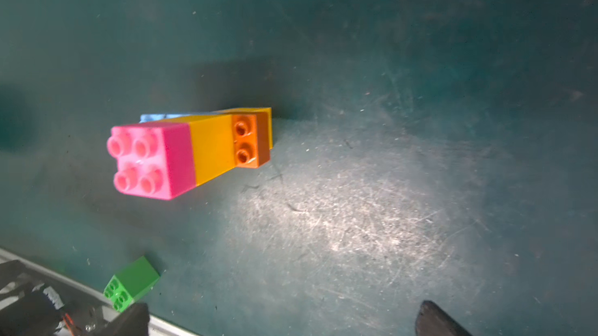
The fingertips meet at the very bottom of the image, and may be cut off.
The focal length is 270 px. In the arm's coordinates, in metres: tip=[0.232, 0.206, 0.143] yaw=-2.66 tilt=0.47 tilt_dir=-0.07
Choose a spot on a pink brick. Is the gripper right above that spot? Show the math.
Pink brick: pixel (151, 147)
Going straight down, the gripper lands at: (344, 197)
Gap right in the picture ≈ -0.069 m
Gap up in the picture ≈ 0.051 m
Picture right, in the arm's axes = (cos(yaw), sin(yaw)) = (cos(-2.66), sin(-2.66)) = (-0.886, -0.463)
Picture up, in the arm's axes = (-sin(yaw), cos(yaw)) = (0.463, -0.886)
Move = gap right × picture right + gap up × picture up = -0.069 × (-0.886, -0.463) + 0.051 × (0.463, -0.886) = (0.085, -0.013) m
Goal = tip + move = (0.232, 0.206) + (0.085, -0.013) = (0.317, 0.193) m
Length of the move = √(0.085² + (-0.013)²) = 0.086 m
Lined up (within 0.02 m)? 0.086 ≥ 0.02, so no
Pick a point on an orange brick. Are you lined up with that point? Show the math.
Orange brick: pixel (249, 124)
Going straight down, the gripper lands at: (344, 197)
Gap right in the picture ≈ -0.053 m
Gap up in the picture ≈ 0.056 m
Picture right, in the arm's axes = (cos(yaw), sin(yaw)) = (cos(-2.66), sin(-2.66)) = (-0.886, -0.463)
Picture up, in the arm's axes = (-sin(yaw), cos(yaw)) = (0.463, -0.886)
Move = gap right × picture right + gap up × picture up = -0.053 × (-0.886, -0.463) + 0.056 × (0.463, -0.886) = (0.073, -0.025) m
Goal = tip + move = (0.232, 0.206) + (0.073, -0.025) = (0.305, 0.181) m
Length of the move = √(0.073² + (-0.025)²) = 0.077 m
Lined up (within 0.02 m)? 0.077 ≥ 0.02, so no
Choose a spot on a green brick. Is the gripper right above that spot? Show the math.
Green brick: pixel (129, 285)
Going straight down, the gripper lands at: (344, 197)
Gap right in the picture ≈ -0.221 m
Gap up in the picture ≈ -0.116 m
Picture right, in the arm's axes = (cos(yaw), sin(yaw)) = (cos(-2.66), sin(-2.66)) = (-0.886, -0.463)
Picture up, in the arm's axes = (-sin(yaw), cos(yaw)) = (0.463, -0.886)
Move = gap right × picture right + gap up × picture up = -0.221 × (-0.886, -0.463) + (-0.116) × (0.463, -0.886) = (0.142, 0.205) m
Goal = tip + move = (0.232, 0.206) + (0.142, 0.205) = (0.374, 0.411) m
Length of the move = √(0.142² + 0.205²) = 0.249 m
Lined up (within 0.02 m)? 0.249 ≥ 0.02, so no
